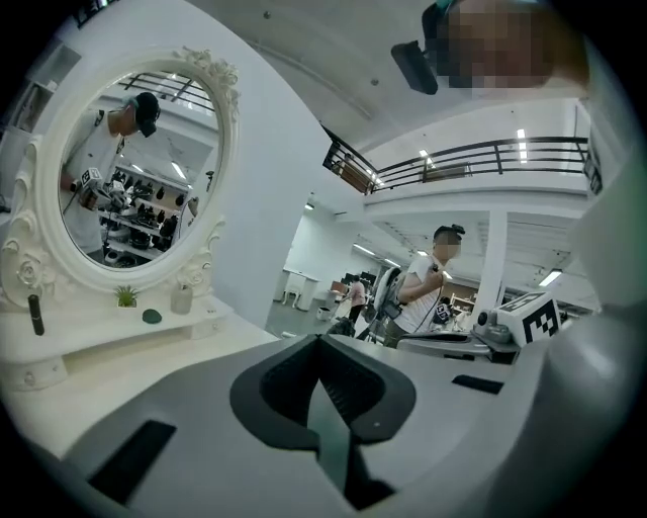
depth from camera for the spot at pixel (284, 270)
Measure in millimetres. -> 3210 mm.
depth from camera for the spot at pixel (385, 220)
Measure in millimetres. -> 3089 mm.
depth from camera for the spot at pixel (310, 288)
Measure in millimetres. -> 3239 mm.
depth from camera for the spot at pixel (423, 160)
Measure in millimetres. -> 2403 mm.
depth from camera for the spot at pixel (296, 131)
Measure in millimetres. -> 800 mm.
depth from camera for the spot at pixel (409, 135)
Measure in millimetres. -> 2851 mm.
